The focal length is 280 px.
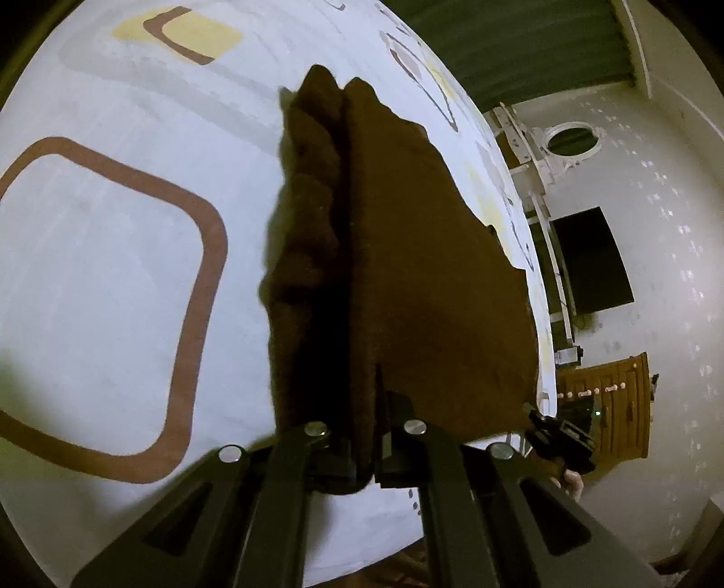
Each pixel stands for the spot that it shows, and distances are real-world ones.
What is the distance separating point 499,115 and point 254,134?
3073 millimetres

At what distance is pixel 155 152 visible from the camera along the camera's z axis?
0.06m

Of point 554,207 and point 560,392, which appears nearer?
point 560,392

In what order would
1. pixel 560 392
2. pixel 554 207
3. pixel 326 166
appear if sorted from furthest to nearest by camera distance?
pixel 554 207 → pixel 560 392 → pixel 326 166

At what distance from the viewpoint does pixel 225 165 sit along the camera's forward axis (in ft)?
0.27

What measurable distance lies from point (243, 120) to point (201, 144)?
28 millimetres

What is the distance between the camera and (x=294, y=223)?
103 millimetres

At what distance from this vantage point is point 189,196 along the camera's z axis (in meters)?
0.07

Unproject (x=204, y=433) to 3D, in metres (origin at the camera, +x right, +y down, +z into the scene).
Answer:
(-0.045, 0.036, 0.062)

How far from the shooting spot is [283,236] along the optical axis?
0.325 feet

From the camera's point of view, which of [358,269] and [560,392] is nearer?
[358,269]

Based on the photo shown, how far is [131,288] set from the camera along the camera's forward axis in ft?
0.18

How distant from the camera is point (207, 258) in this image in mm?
75

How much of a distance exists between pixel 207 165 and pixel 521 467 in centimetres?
13.5

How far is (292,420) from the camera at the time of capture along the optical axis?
0.280 feet

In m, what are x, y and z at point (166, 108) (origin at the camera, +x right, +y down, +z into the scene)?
(-0.076, -0.075, 0.065)

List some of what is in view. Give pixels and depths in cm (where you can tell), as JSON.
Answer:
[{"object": "white bed sheet", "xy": [113, 272]}, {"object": "dark screen", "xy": [593, 263], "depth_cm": 139.4}, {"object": "wooden cabinet", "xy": [607, 403]}, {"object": "small brown cloth", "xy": [407, 253], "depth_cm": 14.5}]

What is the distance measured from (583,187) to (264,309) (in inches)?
107.58
